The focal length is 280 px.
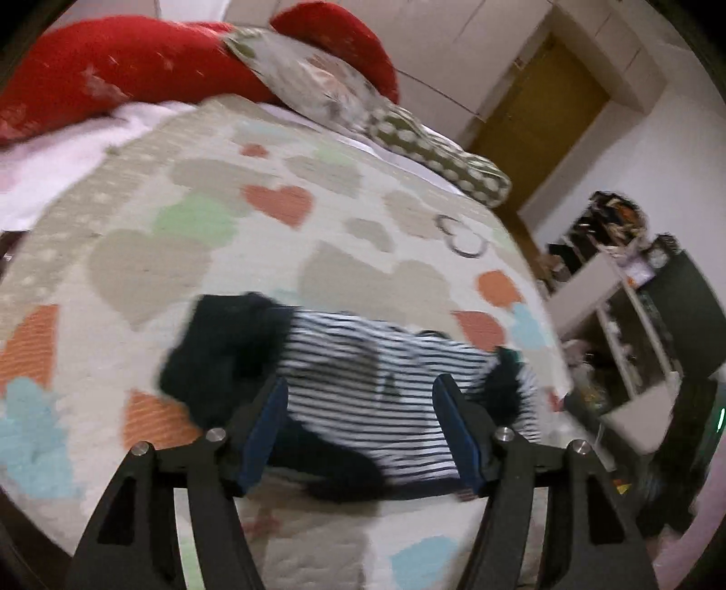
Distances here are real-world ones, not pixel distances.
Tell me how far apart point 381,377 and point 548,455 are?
14.4cm

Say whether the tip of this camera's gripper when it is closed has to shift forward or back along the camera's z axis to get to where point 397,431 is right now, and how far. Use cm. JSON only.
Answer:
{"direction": "forward", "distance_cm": 5.2}

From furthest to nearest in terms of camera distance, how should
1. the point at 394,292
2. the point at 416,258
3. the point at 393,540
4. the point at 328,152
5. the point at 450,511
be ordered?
the point at 328,152 → the point at 416,258 → the point at 394,292 → the point at 450,511 → the point at 393,540

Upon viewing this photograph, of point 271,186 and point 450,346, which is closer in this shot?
point 450,346

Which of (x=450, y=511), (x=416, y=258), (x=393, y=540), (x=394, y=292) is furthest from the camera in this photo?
(x=416, y=258)

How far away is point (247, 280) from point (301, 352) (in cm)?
9.3

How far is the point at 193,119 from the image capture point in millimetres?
351

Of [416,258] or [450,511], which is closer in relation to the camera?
[450,511]

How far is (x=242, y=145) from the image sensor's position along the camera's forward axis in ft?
1.195

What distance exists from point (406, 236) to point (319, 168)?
17.7cm

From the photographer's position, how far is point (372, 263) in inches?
12.67

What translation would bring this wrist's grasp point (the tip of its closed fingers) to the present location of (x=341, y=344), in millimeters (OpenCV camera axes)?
(-14, -6, 72)

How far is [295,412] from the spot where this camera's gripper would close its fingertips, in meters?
0.065

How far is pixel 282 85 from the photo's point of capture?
474 millimetres

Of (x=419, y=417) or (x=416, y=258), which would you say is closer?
(x=419, y=417)

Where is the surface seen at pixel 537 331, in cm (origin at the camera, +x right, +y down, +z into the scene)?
(29.9, 4.5, 40.0)

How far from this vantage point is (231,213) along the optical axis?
0.273m

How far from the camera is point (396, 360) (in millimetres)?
208

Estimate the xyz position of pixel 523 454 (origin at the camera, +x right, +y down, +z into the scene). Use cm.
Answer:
(4.7, 4.3, 6.2)

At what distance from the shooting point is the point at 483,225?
0.567 metres

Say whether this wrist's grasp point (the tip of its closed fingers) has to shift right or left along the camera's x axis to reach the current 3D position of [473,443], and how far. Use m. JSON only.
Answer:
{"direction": "right", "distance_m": 0.034}

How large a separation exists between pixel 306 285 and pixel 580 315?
5.471 ft

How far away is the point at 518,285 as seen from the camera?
17.74 inches

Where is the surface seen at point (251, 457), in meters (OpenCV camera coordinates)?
(-0.032, 0.045, 0.070)

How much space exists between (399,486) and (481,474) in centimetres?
13.5

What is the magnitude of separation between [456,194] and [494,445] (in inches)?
25.97

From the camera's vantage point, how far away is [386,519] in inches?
6.24
